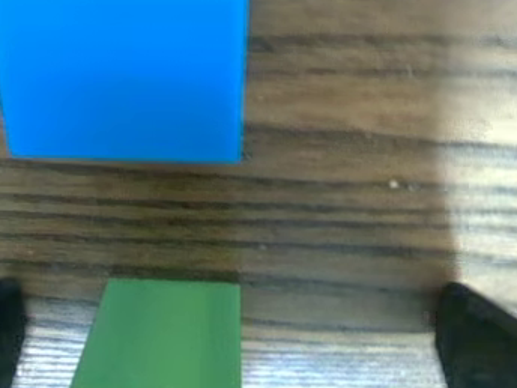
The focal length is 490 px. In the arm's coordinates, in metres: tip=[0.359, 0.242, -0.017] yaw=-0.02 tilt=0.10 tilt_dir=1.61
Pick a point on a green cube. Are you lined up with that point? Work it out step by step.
Green cube: at (154, 345)
Spot straight below the gripper: (228, 305)
Gap right in the picture ~ -0.012 m
Gap up in the picture ~ 0.006 m (measured parallel to the ground, though from here the point appears below the landing spot)
Picture right, in the arm's axes = (cos(yaw), sin(yaw)) = (cos(-0.02), sin(-0.02)) = (1.000, -0.020)
Picture up, in the arm's axes = (-sin(yaw), cos(yaw)) = (0.020, 1.000)
Move = gap right * picture right + gap up * picture up = -0.012 * (1.000, -0.020) + 0.006 * (0.020, 1.000) = (-0.012, 0.006) m
Goal = tip + move = (0.359, 0.242) + (-0.012, 0.006) = (0.347, 0.248) m
Length of the move = sqrt((-0.012)**2 + 0.006**2) = 0.013 m
Lined up (within 0.02 m)? 0.013 < 0.02, so yes
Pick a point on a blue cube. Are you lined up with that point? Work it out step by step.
Blue cube: at (108, 29)
Spot straight below the gripper: (228, 305)
Gap right in the picture ~ -0.012 m
Gap up in the picture ~ 0.059 m
Picture right, in the arm's axes = (cos(yaw), sin(yaw)) = (cos(-0.02), sin(-0.02)) = (1.000, -0.020)
Picture up, in the arm's axes = (-sin(yaw), cos(yaw)) = (0.020, 1.000)
Move = gap right * picture right + gap up * picture up = -0.012 * (1.000, -0.020) + 0.059 * (0.020, 1.000) = (-0.011, 0.059) m
Goal = tip + move = (0.359, 0.242) + (-0.011, 0.059) = (0.348, 0.301) m
Length of the move = sqrt((-0.011)**2 + 0.059**2) = 0.060 m
Lined up (within 0.02 m)? 0.060 >= 0.02, so no
